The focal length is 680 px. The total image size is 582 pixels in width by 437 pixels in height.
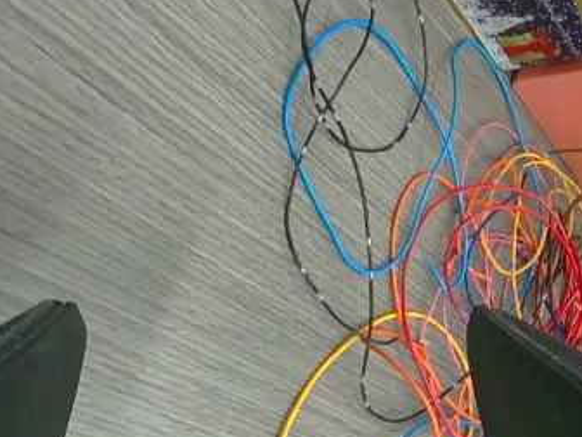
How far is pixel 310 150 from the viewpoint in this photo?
0.267m

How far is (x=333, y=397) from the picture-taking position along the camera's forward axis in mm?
276

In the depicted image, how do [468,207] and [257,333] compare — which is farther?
[468,207]

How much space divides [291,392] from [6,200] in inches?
5.10

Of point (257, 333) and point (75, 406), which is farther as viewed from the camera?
point (257, 333)

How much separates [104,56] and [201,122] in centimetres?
4.0

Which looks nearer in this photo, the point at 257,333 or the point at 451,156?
the point at 257,333

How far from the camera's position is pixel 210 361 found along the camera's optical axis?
234mm

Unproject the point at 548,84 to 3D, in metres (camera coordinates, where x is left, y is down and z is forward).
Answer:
(-0.134, -0.070, 0.356)

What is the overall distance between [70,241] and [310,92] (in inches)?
4.47

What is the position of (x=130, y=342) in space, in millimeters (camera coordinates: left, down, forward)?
(51, 39, 214)

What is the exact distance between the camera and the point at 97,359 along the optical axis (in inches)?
8.10

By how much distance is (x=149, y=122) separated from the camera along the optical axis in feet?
0.716

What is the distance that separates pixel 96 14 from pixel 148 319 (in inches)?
3.75

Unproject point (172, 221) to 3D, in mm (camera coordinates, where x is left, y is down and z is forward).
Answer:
(39, 1, 224)

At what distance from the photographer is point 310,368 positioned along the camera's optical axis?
0.267 m

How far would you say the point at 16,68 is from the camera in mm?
190

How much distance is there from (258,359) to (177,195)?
69 millimetres

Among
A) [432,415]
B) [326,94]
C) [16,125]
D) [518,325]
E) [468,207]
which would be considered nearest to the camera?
[518,325]

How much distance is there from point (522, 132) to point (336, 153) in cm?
14.9

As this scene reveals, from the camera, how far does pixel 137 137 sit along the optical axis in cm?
21.5

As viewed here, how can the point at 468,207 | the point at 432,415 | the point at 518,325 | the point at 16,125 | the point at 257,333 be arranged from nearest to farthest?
the point at 518,325, the point at 16,125, the point at 257,333, the point at 432,415, the point at 468,207

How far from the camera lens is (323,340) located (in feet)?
0.891
